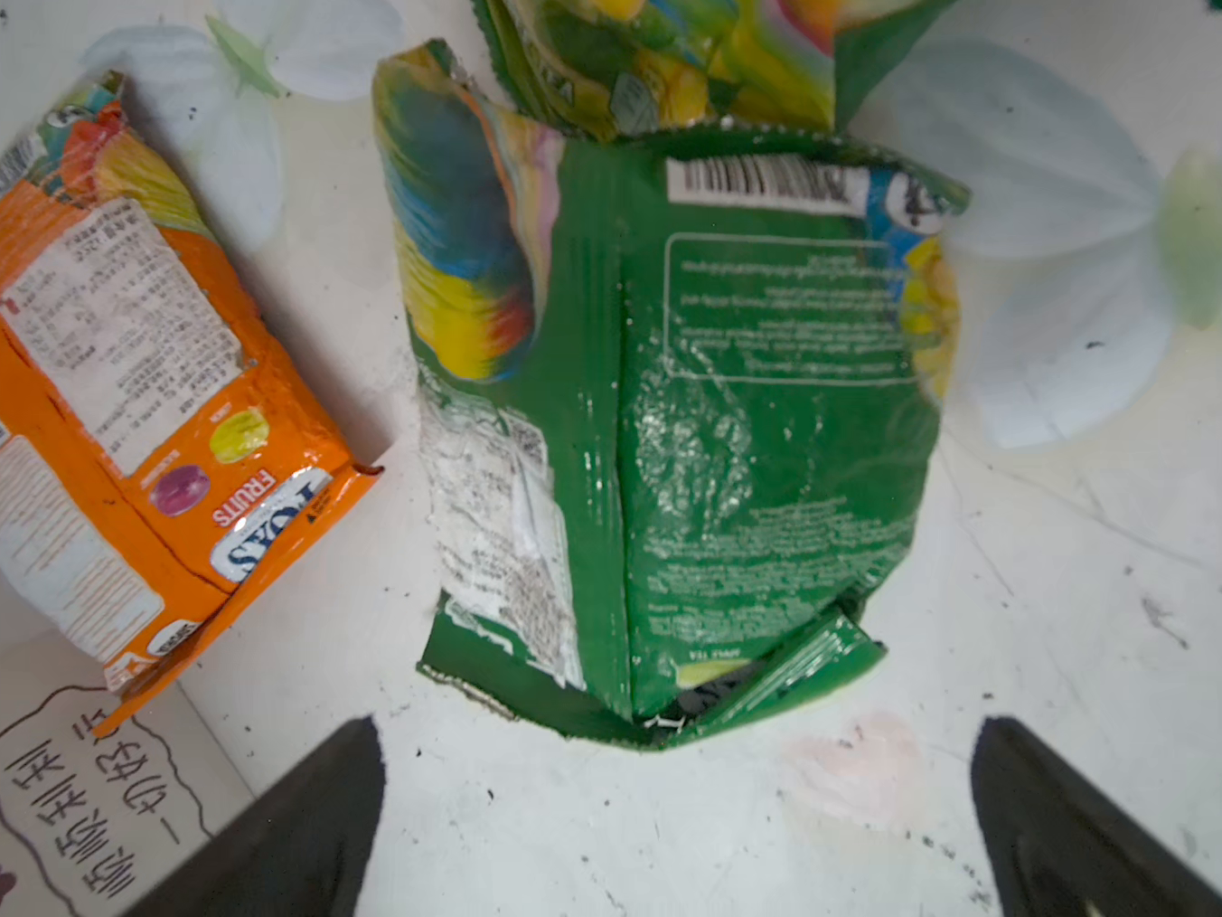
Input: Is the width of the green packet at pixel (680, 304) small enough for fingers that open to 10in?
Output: Yes.
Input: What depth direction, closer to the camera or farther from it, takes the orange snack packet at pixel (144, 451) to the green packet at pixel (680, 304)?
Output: closer
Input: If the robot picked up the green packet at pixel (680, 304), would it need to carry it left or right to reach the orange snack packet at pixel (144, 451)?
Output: left
